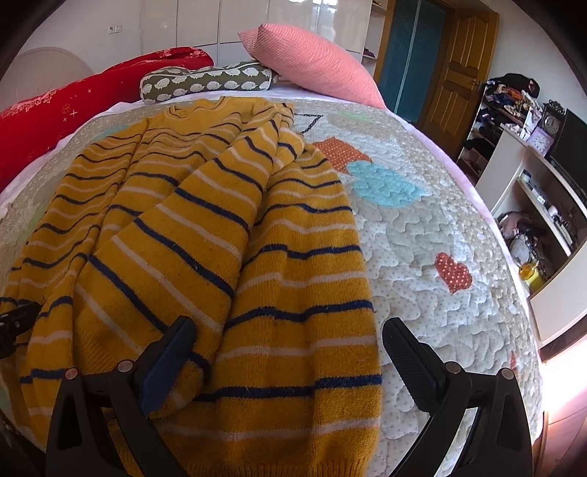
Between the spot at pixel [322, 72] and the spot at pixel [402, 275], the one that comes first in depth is the spot at pixel [402, 275].
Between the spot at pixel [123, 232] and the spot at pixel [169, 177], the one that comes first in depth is the spot at pixel [123, 232].
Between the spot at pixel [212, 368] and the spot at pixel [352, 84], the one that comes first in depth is the spot at pixel [212, 368].
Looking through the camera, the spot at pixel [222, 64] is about 44.3cm away.
